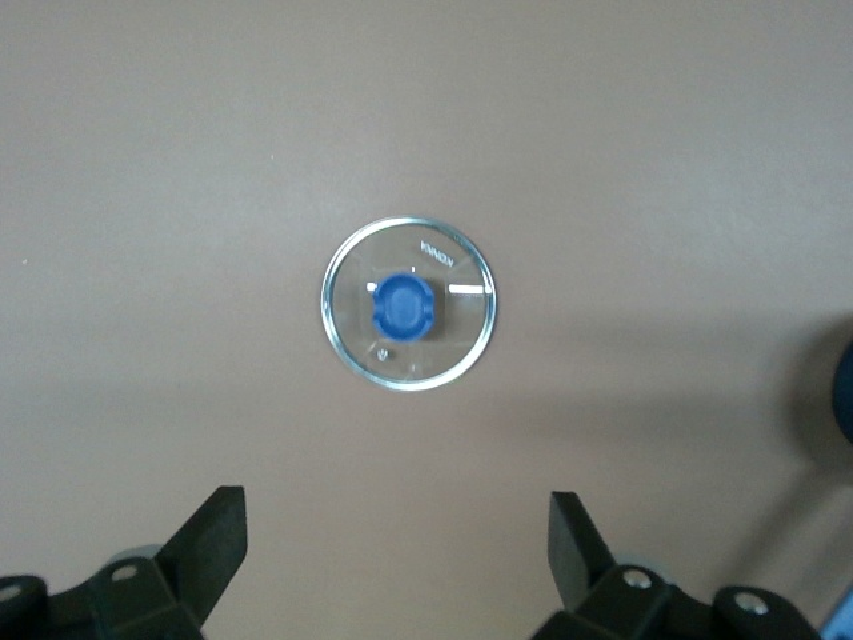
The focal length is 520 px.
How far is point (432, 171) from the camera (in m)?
0.500
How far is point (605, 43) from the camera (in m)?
0.477
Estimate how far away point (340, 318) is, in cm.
52.3
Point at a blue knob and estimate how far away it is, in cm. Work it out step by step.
Location: (404, 299)
Opposite edges: (403, 272), (403, 340)
Apparent size = 340 − 272 = 68 px
True size ≈ 6.1 cm
Depth = focal length × true size ÷ apparent size = 520 × 6.1 ÷ 68 = 46.6 cm
